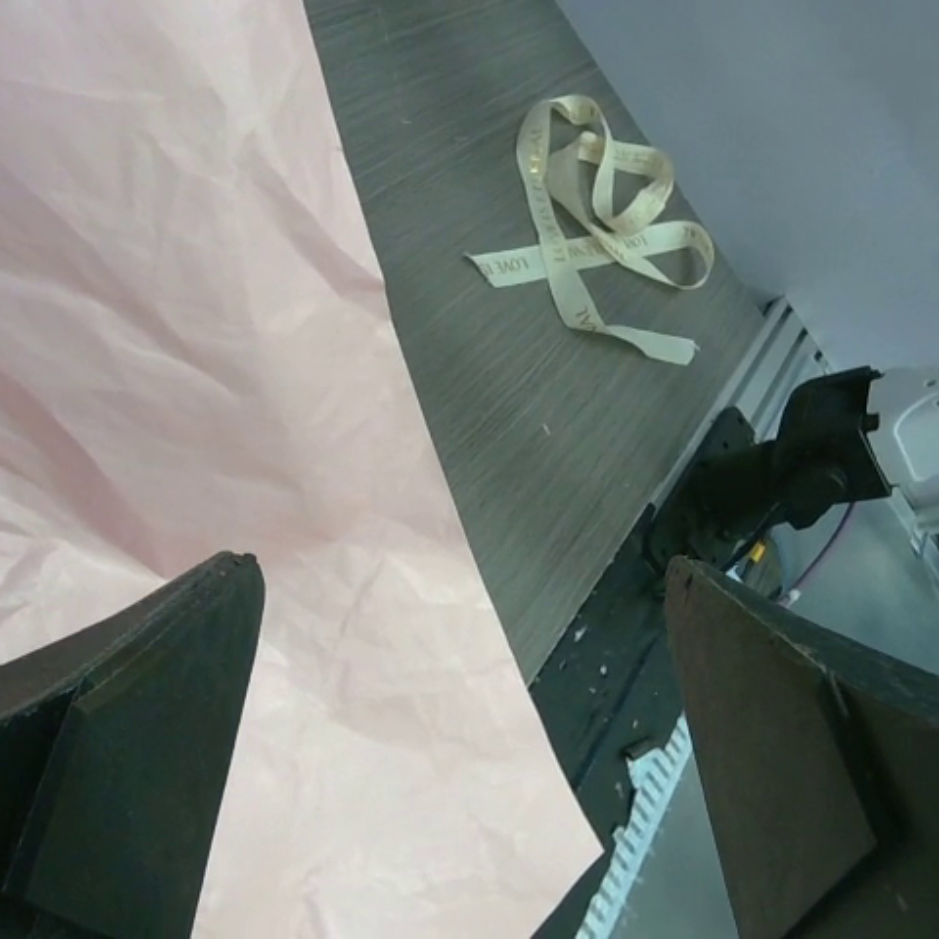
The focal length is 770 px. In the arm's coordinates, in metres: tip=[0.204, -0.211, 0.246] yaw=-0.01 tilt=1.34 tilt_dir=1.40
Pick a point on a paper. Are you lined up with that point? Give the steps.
Paper: pixel (128, 372)
Where the gripper would land if it went straight down: (149, 695)
Gap right in the picture ≈ -0.044 m
Gap up in the picture ≈ 0.103 m
Picture right, in the arm's axes = (cos(yaw), sin(yaw)) = (cos(-0.01), sin(-0.01)) = (1.000, -0.010)
Picture up, in the arm's axes = (-sin(yaw), cos(yaw)) = (0.010, 1.000)
Move = gap right × picture right + gap up × picture up = -0.044 × (1.000, -0.010) + 0.103 × (0.010, 1.000) = (-0.043, 0.103) m
New position = tip + move = (0.204, -0.211) + (-0.043, 0.103) = (0.161, -0.108) m
Distance to move = √((-0.043)² + 0.103²) = 0.112 m
Lined up (within 0.02 m)? 0.112 ≥ 0.02, so no
